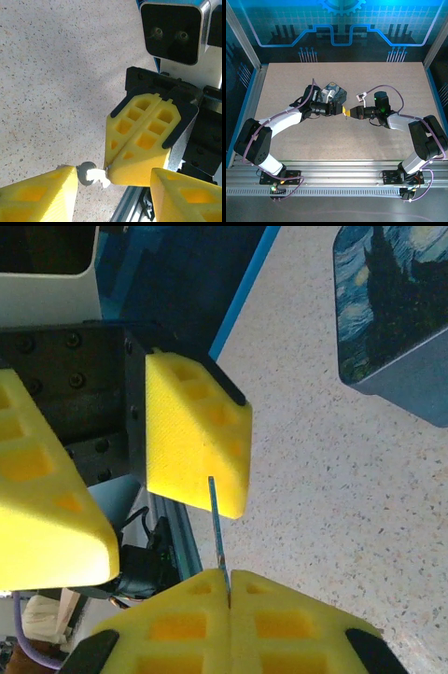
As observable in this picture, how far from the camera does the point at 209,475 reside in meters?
0.114

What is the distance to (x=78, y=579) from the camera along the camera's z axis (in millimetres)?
83

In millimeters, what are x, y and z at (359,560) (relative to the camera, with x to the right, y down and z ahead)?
(88, 71, 234)

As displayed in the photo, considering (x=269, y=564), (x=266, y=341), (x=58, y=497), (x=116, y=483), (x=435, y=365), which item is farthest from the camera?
(x=116, y=483)

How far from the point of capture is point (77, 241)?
11.8 cm

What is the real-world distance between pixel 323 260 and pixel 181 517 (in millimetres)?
378

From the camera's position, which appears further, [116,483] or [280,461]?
[116,483]

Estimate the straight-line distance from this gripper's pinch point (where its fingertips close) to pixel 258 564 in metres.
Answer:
0.250

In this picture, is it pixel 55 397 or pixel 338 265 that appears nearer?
pixel 55 397

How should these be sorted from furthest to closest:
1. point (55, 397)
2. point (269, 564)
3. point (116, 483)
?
1. point (116, 483)
2. point (269, 564)
3. point (55, 397)

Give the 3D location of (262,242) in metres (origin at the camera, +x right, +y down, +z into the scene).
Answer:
(0.067, -0.359, 0.630)

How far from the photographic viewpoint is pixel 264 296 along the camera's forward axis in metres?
0.521

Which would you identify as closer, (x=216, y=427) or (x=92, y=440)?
(x=216, y=427)

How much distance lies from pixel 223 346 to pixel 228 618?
58.2 centimetres

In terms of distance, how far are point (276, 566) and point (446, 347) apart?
0.217m

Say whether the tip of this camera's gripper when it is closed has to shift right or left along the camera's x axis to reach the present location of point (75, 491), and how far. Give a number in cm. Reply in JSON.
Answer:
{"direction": "left", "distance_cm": 3.6}

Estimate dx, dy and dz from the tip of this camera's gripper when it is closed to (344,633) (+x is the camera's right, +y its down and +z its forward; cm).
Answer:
(1.8, -0.5, -3.2)

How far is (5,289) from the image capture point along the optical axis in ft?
0.387

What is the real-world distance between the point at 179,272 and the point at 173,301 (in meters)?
0.049

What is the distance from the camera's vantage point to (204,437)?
0.369 feet

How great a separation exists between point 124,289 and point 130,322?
553 mm

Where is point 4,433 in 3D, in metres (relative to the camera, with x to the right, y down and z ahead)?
(-0.054, -0.004, 0.090)

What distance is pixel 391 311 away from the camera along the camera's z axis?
171 mm

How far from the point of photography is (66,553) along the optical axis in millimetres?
80

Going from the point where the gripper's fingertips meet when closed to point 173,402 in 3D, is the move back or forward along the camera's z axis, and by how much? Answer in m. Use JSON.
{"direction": "forward", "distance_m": 0.030}

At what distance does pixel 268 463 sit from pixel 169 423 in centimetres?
25.3

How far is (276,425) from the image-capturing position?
380mm
